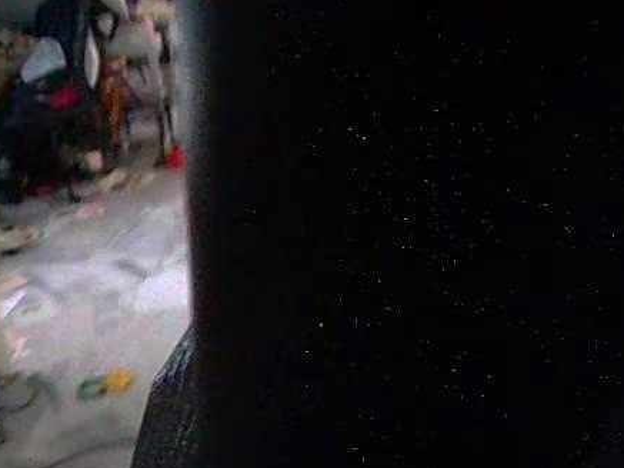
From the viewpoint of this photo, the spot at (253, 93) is 2.5 inches away.
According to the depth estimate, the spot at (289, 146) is 2.6 inches from the camera.
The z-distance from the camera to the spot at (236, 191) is 2.6 inches.
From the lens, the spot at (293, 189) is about 2.6 inches away.
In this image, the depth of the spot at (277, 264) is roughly 2.6 inches.
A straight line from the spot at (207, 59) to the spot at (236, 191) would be 0.6 inches long.
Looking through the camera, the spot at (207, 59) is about 2.5 inches away.
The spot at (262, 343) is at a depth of 2.7 inches.
